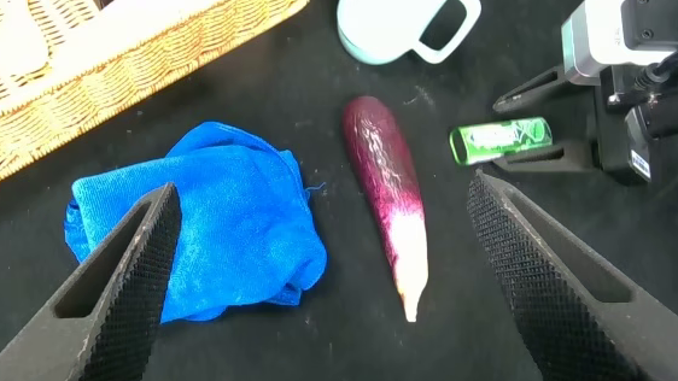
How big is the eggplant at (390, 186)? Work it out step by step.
Actual span ≈ 15.0 cm
Edge pixels: (359, 97), (425, 285)
Span in pixels = sqrt((425 - 359)^2 + (285 - 97)^2) = 199 px
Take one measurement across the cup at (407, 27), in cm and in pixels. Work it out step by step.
Actual span ≈ 10.5 cm
Edge pixels: (338, 27), (472, 27)
Span in pixels = 472 - 338 = 134 px
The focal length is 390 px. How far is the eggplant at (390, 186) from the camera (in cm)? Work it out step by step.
Depth = focal length * actual span / span in pixels = 390 * 15.0 / 199 = 29.4 cm
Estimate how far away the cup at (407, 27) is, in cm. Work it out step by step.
Depth = focal length * actual span / span in pixels = 390 * 10.5 / 134 = 30.6 cm
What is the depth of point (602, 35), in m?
0.210
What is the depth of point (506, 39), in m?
0.375
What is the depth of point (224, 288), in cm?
24.0
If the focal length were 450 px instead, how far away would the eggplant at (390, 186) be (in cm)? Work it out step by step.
Depth = focal length * actual span / span in pixels = 450 * 15.0 / 199 = 33.9 cm
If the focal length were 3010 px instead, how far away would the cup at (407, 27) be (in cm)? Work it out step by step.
Depth = focal length * actual span / span in pixels = 3010 * 10.5 / 134 = 235.9 cm
